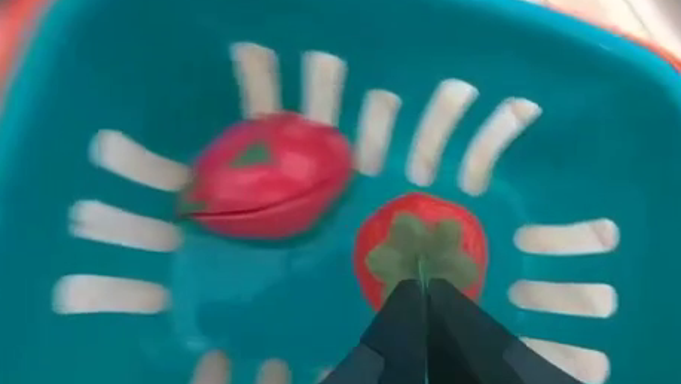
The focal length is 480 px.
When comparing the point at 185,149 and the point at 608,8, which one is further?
the point at 608,8

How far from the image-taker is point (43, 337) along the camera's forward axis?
155 millimetres

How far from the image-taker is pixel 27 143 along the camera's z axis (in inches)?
5.79

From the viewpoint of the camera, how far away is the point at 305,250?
21.9 cm

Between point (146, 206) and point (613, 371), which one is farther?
point (146, 206)

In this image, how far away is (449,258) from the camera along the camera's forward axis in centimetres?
12.9

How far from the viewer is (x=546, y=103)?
17.9 cm

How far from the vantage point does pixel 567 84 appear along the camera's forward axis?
0.167 m

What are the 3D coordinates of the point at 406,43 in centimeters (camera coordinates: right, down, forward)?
(2.3, -5.1, 16.7)

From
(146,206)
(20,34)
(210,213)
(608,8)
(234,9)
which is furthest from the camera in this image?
(608,8)

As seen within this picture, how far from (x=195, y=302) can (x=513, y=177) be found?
15.6 centimetres

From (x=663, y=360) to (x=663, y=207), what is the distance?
0.051 metres

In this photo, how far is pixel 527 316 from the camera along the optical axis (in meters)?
0.214

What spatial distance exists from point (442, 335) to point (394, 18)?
0.113 m

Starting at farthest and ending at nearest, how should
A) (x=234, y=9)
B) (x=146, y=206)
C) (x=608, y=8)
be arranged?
(x=608, y=8), (x=146, y=206), (x=234, y=9)

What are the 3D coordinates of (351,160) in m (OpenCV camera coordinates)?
(0.005, -0.013, 0.207)

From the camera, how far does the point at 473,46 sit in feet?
0.529

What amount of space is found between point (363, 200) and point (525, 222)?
79 millimetres

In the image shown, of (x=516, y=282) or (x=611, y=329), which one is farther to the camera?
(x=516, y=282)

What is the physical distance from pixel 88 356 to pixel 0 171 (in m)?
0.071

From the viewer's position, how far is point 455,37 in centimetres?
15.8

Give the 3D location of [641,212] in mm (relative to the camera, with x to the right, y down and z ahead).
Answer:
(109, 7, 165)
